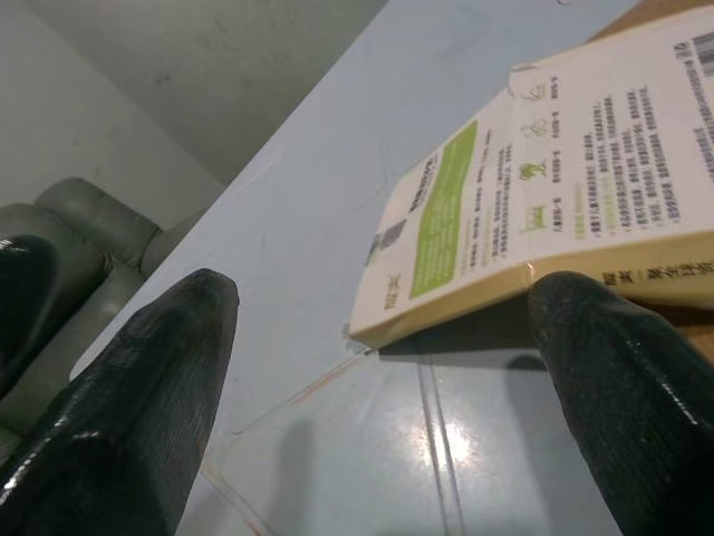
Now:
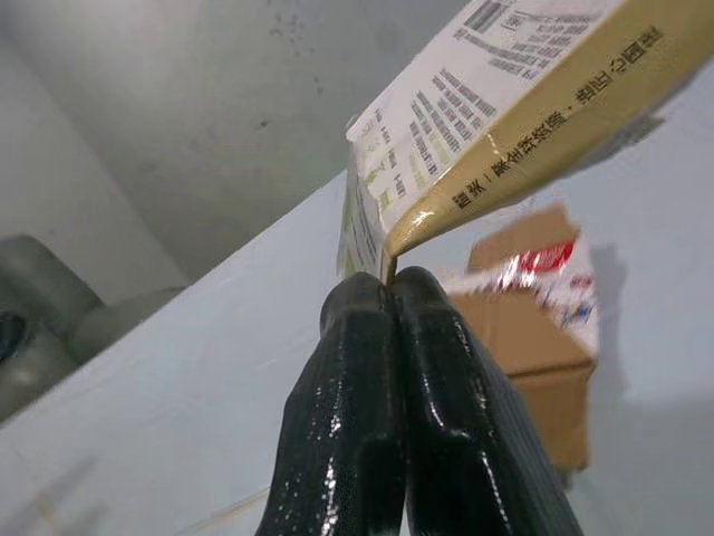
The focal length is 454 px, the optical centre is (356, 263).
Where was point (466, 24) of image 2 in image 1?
moved
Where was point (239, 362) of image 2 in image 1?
[299, 234]
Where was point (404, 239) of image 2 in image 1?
moved
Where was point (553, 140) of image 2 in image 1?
moved
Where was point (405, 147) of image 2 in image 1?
moved
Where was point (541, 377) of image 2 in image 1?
out of view
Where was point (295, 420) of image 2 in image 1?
on the gripper
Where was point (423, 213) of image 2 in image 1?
moved
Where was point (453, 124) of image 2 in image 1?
moved
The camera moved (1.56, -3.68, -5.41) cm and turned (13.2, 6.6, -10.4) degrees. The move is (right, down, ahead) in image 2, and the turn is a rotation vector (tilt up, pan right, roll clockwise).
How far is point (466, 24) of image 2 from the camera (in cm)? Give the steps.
In image 1: it moved, so can't triangulate
Estimated depth ≈ 16.2 cm
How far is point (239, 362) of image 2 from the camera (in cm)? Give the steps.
In image 1: (299, 234)
Lens distortion: small
Corrected for the turn = (299, 234) rotated by (-13.2, -6.6, 10.4) degrees = (241, 324)
Parallax in y = 324 - 362 = -38 px
Pixels from centre = 324 - 263 = 61 px
Depth = (focal length * move down - pixels from centre * move ahead) / parallax = (454 * (-3.68) - 61 * (-5.41)) / (-38) = (-1670.72 - (-330.01)) / (-38) = -1340.71 / (-38) = 35.3 cm
